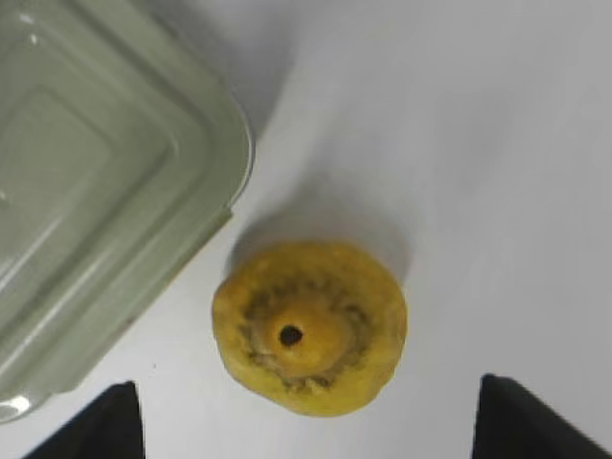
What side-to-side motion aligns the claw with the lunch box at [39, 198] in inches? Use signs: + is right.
-3.2
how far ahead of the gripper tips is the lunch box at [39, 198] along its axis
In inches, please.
3.8
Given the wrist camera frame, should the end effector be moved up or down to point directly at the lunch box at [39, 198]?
up
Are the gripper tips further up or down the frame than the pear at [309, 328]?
Down.
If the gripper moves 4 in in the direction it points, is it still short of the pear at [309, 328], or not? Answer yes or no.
No.
